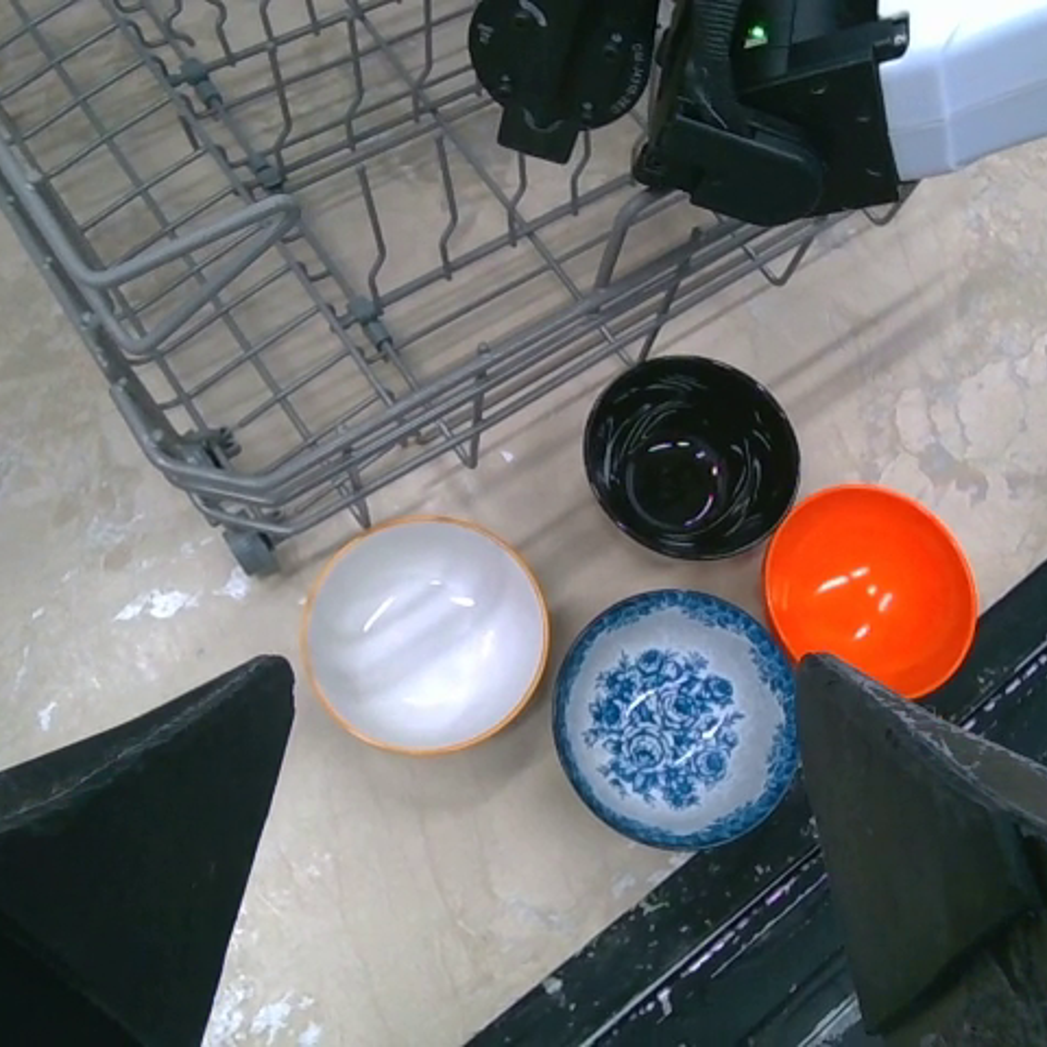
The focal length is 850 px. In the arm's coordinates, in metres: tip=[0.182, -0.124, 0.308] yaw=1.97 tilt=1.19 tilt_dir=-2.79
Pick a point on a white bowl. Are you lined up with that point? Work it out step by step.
White bowl: at (426, 627)
Where the gripper would land if lowered vertically: (492, 784)
Offset right in the image ≈ -0.037 m
Offset up in the image ≈ 0.075 m
Image right, in the arm's axes = (cos(yaw), sin(yaw)) = (cos(1.97), sin(1.97)) = (-0.389, 0.921)
Image up, in the arm's axes = (-sin(yaw), cos(yaw)) = (-0.921, -0.389)
Move = offset right · image right + offset up · image up = -0.037 · (-0.389, 0.921) + 0.075 · (-0.921, -0.389) = (-0.055, -0.063) m
Goal = tip + move = (0.182, -0.124) + (-0.055, -0.063) = (0.127, -0.187) m
Length of the move = √((-0.055)² + (-0.063)²) = 0.084 m
Lined up (within 0.02 m)? 0.084 ≥ 0.02, so no
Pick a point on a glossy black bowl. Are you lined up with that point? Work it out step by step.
Glossy black bowl: at (692, 456)
Where the gripper would land if lowered vertically: (492, 784)
Offset right in the image ≈ 0.104 m
Offset up in the image ≈ 0.177 m
Image right, in the arm's axes = (cos(yaw), sin(yaw)) = (cos(1.97), sin(1.97)) = (-0.389, 0.921)
Image up, in the arm's axes = (-sin(yaw), cos(yaw)) = (-0.921, -0.389)
Move = offset right · image right + offset up · image up = 0.104 · (-0.389, 0.921) + 0.177 · (-0.921, -0.389) = (-0.203, 0.027) m
Goal = tip + move = (0.182, -0.124) + (-0.203, 0.027) = (-0.021, -0.097) m
Length of the move = √((-0.203)² + 0.027²) = 0.205 m
Lined up (within 0.02 m)? 0.205 ≥ 0.02, so no
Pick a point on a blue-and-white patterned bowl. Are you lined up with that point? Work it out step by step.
Blue-and-white patterned bowl: at (677, 688)
Where the gripper would land if lowered vertically: (492, 784)
Offset right in the image ≈ 0.093 m
Offset up in the image ≈ 0.049 m
Image right, in the arm's axes = (cos(yaw), sin(yaw)) = (cos(1.97), sin(1.97)) = (-0.389, 0.921)
Image up, in the arm's axes = (-sin(yaw), cos(yaw)) = (-0.921, -0.389)
Move = offset right · image right + offset up · image up = 0.093 · (-0.389, 0.921) + 0.049 · (-0.921, -0.389) = (-0.081, 0.067) m
Goal = tip + move = (0.182, -0.124) + (-0.081, 0.067) = (0.101, -0.057) m
Length of the move = √((-0.081)² + 0.067²) = 0.105 m
Lined up (within 0.02 m)? 0.105 ≥ 0.02, so no
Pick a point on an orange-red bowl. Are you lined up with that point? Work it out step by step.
Orange-red bowl: at (867, 576)
Where the gripper would land if lowered vertically: (492, 784)
Offset right in the image ≈ 0.196 m
Offset up in the image ≈ 0.108 m
Image right, in the arm's axes = (cos(yaw), sin(yaw)) = (cos(1.97), sin(1.97)) = (-0.389, 0.921)
Image up, in the arm's axes = (-sin(yaw), cos(yaw)) = (-0.921, -0.389)
Move = offset right · image right + offset up · image up = 0.196 · (-0.389, 0.921) + 0.108 · (-0.921, -0.389) = (-0.176, 0.139) m
Goal = tip + move = (0.182, -0.124) + (-0.176, 0.139) = (0.006, 0.015) m
Length of the move = √((-0.176)² + 0.139²) = 0.224 m
Lined up (within 0.02 m)? 0.224 ≥ 0.02, so no
